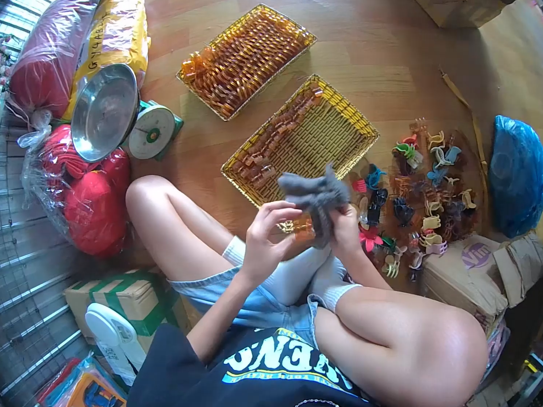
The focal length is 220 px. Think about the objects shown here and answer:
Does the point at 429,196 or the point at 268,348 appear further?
the point at 429,196

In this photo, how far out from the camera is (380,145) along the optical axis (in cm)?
50.2

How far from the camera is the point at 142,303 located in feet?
1.269

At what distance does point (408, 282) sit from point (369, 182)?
311mm

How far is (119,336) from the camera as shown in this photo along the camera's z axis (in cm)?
36.0

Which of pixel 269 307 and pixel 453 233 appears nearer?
pixel 269 307

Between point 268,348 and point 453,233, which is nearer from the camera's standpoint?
point 268,348

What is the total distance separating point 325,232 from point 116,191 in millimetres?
516

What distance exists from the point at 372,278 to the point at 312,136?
1.127ft

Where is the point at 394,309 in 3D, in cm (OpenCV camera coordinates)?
(14.6, 12.6, 21.4)

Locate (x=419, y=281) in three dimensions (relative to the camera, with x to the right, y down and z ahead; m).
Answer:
(0.408, 0.217, 0.492)

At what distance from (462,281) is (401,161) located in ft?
1.084

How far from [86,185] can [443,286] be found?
0.858 m

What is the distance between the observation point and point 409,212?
44.4 cm

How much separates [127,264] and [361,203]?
2.229 feet

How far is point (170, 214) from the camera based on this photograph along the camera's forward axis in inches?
16.98

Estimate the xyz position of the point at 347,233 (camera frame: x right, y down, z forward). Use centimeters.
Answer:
(13.2, 5.2, 37.0)

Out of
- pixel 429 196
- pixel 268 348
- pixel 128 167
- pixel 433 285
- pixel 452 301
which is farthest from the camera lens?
pixel 128 167

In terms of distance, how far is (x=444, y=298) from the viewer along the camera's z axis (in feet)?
1.127

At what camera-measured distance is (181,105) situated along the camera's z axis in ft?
1.720

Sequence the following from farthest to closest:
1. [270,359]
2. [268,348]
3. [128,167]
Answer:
[128,167]
[268,348]
[270,359]

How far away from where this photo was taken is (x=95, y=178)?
418 mm

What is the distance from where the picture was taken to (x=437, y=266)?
430 mm
